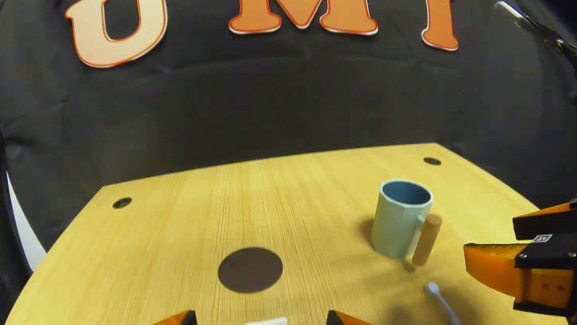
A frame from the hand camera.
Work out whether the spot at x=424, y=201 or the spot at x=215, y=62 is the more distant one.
the spot at x=215, y=62
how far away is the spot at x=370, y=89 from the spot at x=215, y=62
about 16.5 in
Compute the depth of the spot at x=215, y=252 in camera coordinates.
about 13.8 in
